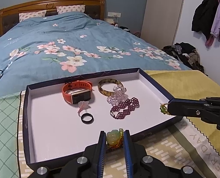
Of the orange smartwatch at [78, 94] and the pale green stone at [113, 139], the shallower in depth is the pale green stone.
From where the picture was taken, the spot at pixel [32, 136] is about 7.4 in away.
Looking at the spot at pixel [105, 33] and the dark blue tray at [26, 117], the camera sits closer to the dark blue tray at [26, 117].
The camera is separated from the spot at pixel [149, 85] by 13.6 in.
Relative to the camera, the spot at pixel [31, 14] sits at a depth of 58.3 in.
